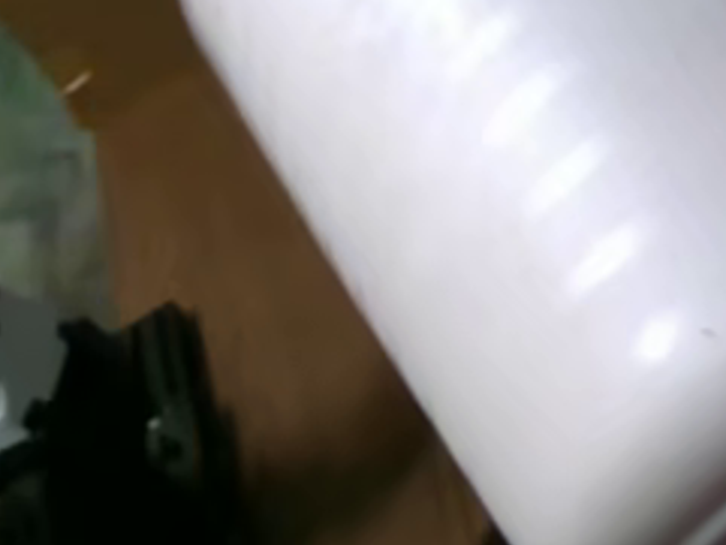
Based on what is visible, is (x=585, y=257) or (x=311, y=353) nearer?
(x=585, y=257)

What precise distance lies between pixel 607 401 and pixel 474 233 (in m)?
0.017

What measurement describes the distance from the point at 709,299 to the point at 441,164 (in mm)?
24

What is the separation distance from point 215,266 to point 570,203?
2.293 feet

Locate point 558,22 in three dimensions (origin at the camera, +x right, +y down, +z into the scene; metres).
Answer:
(0.015, -0.020, 0.074)

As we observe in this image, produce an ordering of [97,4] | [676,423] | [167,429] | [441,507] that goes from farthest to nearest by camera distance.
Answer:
[97,4], [167,429], [441,507], [676,423]

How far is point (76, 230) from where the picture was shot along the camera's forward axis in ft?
3.523

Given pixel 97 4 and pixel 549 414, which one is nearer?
pixel 549 414

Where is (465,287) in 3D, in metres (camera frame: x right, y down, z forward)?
(0.008, 0.001, 0.077)

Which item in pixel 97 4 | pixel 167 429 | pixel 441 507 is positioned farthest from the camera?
pixel 97 4

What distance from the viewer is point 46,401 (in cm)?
46.3

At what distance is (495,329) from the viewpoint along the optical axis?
75 mm

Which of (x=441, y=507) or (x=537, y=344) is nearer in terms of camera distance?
(x=537, y=344)

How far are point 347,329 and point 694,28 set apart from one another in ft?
1.901

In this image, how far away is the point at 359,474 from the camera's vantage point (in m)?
0.563

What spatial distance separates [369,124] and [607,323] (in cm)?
2.8

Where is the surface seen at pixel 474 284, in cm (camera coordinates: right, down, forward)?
(0.9, 0.1, 7.6)

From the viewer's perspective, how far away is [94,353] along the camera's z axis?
19.82 inches

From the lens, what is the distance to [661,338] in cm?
6.6

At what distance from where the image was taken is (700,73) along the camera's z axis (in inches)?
2.76

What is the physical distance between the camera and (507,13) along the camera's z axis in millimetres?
76

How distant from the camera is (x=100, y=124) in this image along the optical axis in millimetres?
1002
